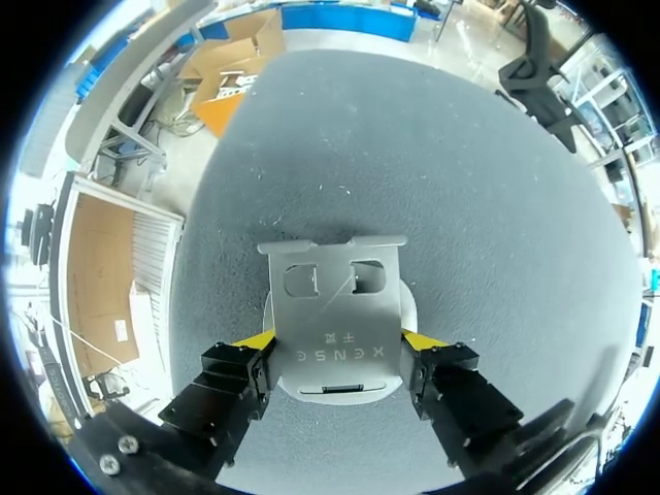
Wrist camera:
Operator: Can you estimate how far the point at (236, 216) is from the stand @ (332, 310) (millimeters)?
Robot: About 80 mm
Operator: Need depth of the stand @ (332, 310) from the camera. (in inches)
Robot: About 3.8 in
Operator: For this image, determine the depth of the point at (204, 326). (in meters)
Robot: About 0.114 m
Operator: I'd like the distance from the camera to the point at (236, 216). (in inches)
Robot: About 4.7 in
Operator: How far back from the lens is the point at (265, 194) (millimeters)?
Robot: About 120 mm
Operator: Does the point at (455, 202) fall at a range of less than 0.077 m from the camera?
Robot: No
